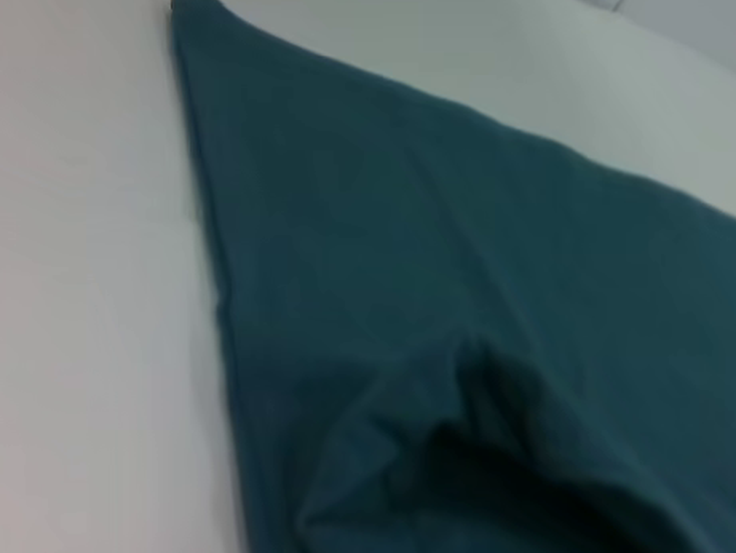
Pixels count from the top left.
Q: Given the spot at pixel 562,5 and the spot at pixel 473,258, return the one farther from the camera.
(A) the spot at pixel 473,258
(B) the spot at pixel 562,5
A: B
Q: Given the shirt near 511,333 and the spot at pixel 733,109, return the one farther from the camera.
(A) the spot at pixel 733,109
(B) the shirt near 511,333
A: A
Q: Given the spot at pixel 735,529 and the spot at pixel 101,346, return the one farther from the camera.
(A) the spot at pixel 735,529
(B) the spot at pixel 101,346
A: A
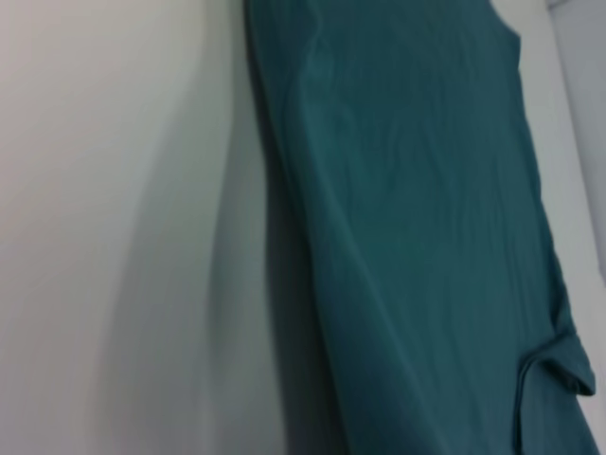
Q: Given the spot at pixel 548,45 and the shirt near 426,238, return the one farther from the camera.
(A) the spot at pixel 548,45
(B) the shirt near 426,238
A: A
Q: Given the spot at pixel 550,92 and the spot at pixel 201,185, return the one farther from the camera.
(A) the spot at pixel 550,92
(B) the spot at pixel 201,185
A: A
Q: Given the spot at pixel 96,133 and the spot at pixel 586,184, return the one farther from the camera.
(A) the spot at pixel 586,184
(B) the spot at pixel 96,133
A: A
